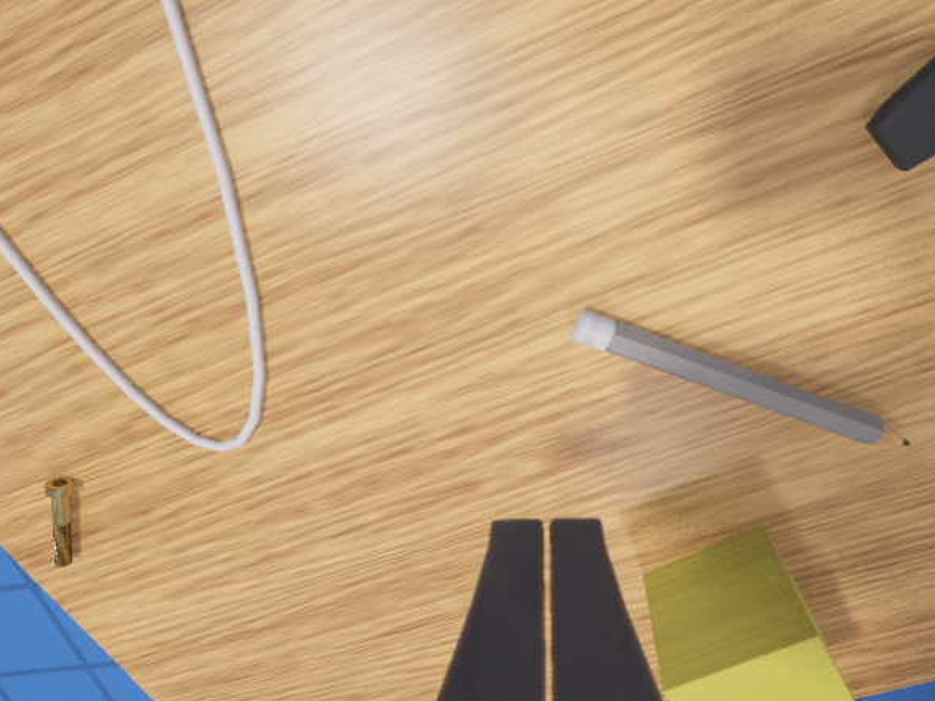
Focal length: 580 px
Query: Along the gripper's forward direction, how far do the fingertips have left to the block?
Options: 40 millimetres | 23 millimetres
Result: 40 millimetres
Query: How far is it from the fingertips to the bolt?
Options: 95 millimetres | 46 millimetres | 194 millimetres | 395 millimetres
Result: 194 millimetres
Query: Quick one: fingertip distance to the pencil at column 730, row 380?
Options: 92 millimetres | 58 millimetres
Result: 92 millimetres
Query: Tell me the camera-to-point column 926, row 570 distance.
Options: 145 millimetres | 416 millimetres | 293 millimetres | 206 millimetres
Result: 206 millimetres
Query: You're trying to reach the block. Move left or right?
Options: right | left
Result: right
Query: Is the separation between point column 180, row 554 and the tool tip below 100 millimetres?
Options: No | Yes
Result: No
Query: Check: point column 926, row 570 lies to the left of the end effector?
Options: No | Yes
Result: No
